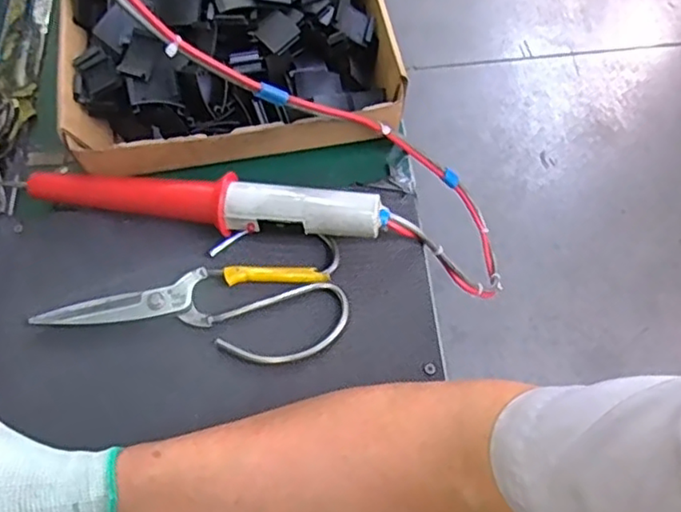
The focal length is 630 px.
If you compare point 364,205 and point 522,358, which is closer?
point 364,205

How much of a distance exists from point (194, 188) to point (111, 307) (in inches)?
3.86

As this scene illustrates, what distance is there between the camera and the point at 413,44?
5.494ft

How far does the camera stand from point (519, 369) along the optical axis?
1198 mm

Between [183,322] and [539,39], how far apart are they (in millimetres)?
1514

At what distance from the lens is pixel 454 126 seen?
1.468m

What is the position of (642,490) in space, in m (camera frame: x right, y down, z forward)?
(0.112, 0.087, 0.235)

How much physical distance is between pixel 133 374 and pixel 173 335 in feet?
0.113

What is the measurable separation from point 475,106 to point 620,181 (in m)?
0.370

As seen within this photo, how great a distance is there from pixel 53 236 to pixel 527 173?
115.9 cm

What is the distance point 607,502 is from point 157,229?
33.9 cm

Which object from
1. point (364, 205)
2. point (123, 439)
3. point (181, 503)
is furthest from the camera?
point (364, 205)

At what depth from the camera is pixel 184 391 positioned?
1.300 feet

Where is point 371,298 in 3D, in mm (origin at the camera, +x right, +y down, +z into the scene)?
(21, 29, 433)

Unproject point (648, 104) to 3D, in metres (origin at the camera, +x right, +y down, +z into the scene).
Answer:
(0.752, -0.370, 1.542)

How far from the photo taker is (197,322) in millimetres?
421

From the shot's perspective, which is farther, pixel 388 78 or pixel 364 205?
pixel 388 78

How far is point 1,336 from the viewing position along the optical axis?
16.43 inches

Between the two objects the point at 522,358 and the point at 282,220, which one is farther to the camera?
the point at 522,358

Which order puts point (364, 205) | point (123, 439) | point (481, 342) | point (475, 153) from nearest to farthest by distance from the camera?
1. point (123, 439)
2. point (364, 205)
3. point (481, 342)
4. point (475, 153)

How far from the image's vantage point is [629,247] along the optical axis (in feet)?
4.302

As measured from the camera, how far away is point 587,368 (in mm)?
1198

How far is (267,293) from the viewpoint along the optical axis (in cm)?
43.0
